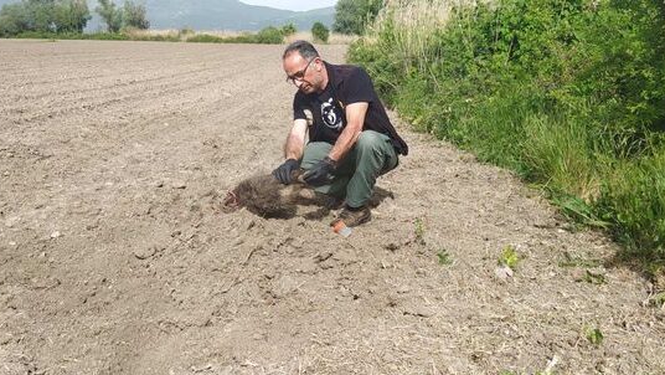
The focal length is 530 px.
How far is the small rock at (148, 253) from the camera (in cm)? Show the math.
Endpoints: (133, 255), (164, 248)
Physical span ≈ 17.8 cm
Span in the image = sqrt((164 - 133)^2 + (255 - 248)^2) = 32 px
Depth = focal length * physical span / span in the image = 530 * 17.8 / 32 = 294.8 cm
